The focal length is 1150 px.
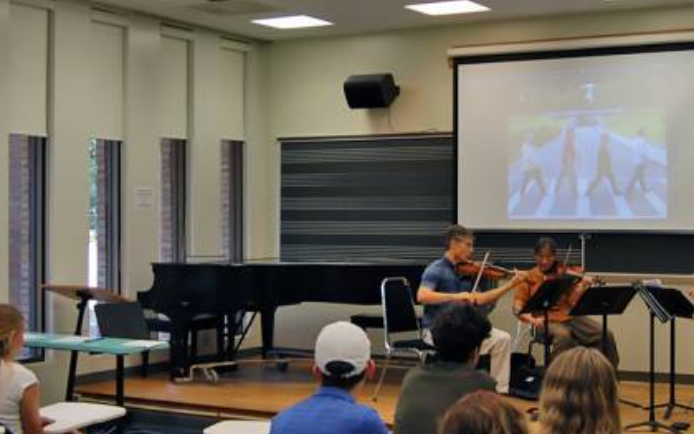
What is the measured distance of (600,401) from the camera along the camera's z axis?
3.09 m

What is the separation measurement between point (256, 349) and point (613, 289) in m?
4.82

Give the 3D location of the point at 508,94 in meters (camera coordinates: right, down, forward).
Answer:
(1.49, -1.13, 10.88)

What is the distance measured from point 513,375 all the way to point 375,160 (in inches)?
118

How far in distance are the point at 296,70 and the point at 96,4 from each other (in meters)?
2.73

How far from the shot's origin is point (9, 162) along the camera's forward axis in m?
9.13

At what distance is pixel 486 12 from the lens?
412 inches

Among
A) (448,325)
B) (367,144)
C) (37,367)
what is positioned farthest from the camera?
(367,144)

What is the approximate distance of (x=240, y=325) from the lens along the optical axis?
36.5 ft

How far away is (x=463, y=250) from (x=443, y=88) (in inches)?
113

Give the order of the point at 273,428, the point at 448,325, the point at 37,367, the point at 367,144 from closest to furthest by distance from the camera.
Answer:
1. the point at 273,428
2. the point at 448,325
3. the point at 37,367
4. the point at 367,144

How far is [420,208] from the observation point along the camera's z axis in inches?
449

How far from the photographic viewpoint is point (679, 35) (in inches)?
399

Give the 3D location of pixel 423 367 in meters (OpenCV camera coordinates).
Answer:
(0.29, 0.57, 4.37)

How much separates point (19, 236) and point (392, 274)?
311cm

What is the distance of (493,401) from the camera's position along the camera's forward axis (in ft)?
9.00

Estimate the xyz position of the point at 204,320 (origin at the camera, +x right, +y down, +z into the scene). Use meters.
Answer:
(-1.23, 0.90, 9.84)

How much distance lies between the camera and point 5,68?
29.4 feet

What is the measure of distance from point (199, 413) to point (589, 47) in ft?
15.9

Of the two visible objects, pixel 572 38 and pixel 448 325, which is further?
pixel 572 38

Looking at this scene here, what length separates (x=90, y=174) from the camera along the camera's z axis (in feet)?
32.5

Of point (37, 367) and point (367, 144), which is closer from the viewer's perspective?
point (37, 367)
